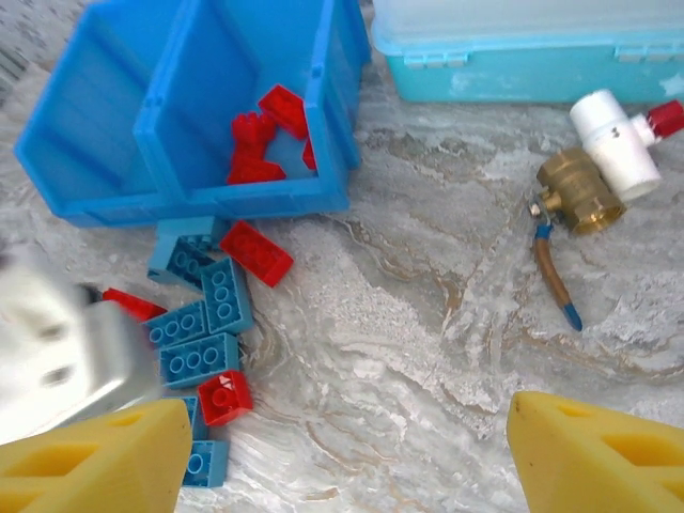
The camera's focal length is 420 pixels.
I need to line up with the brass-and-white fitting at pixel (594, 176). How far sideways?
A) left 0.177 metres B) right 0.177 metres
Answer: B
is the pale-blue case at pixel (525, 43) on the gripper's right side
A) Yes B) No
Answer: A
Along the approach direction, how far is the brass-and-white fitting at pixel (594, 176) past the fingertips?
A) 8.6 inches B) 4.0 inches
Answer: A
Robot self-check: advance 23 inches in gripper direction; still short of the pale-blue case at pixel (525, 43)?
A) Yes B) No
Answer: B
